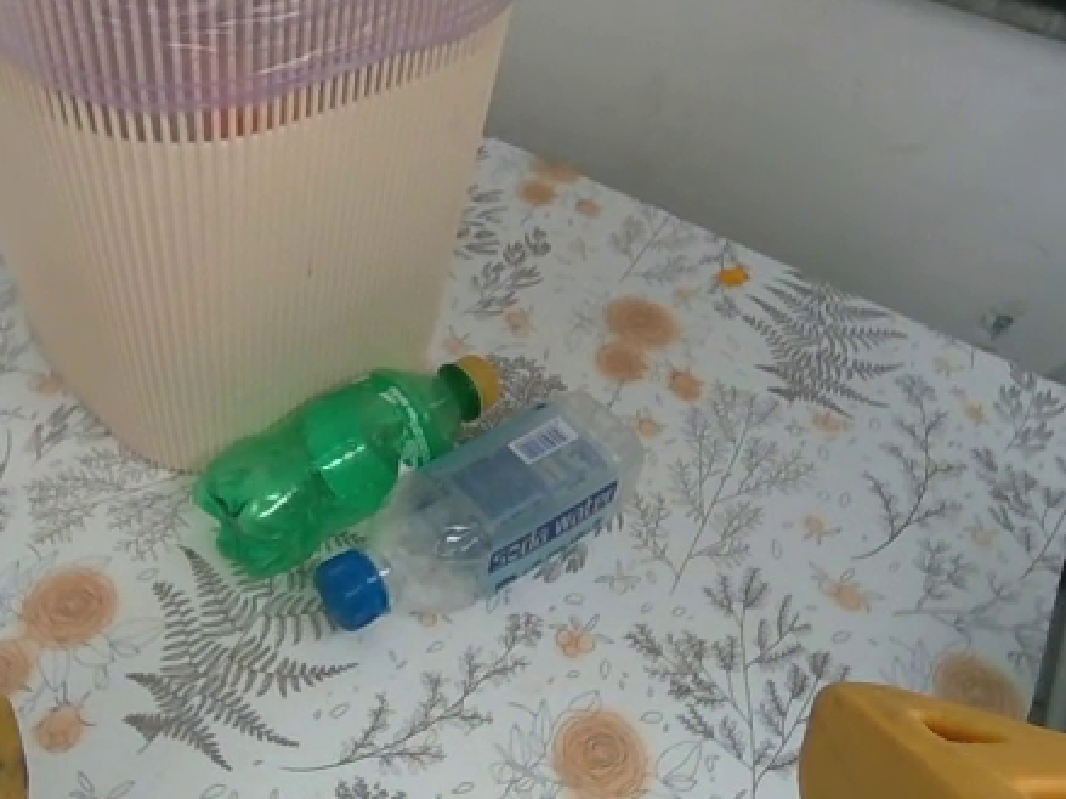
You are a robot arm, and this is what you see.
The blue label is the target. Which way does the green plastic bottle have to move in the image to reach it, right or left?
Answer:
Right.
At a 10cm opening, is the green plastic bottle narrow enough for the gripper fingers?
Answer:
Yes.
